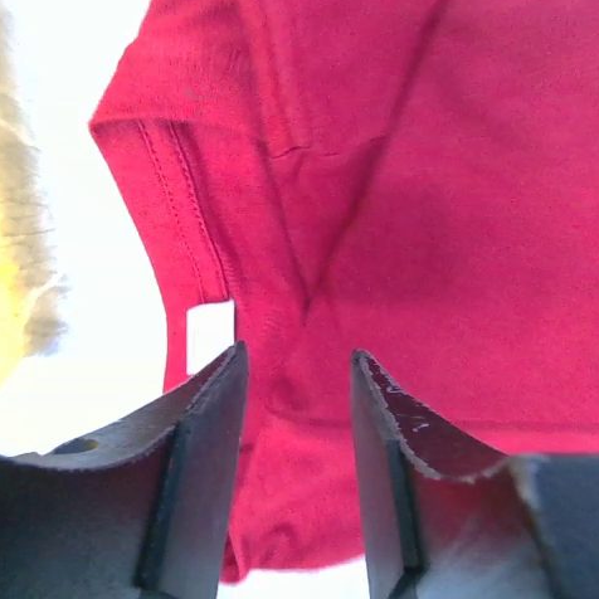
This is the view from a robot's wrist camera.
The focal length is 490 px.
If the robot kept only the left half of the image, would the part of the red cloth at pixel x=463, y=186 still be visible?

No

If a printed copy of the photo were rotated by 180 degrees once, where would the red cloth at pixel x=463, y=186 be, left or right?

Left

